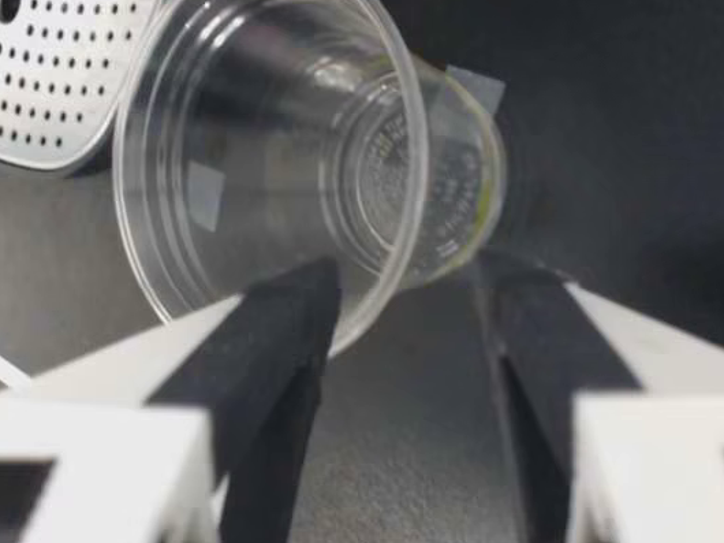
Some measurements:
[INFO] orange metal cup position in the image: orange metal cup not visible
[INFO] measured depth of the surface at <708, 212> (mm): 201
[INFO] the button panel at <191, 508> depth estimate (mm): not in the image
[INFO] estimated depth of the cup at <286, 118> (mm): 241
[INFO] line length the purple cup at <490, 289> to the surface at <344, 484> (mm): no purple cup in this image
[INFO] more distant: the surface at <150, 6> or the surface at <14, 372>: surface at <14, 372>
